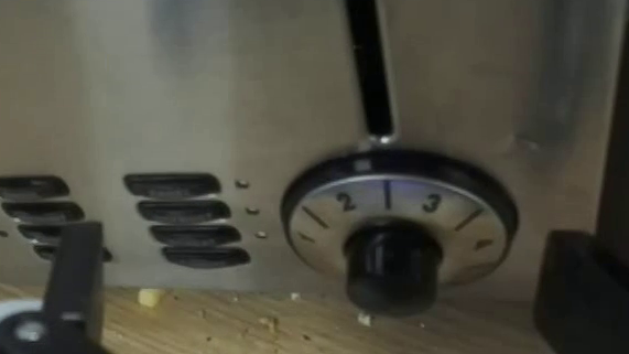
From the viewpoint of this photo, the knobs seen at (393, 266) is 0.177 metres away.
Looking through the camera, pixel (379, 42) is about 0.149 metres away.
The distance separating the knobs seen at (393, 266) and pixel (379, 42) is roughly 0.051 metres.
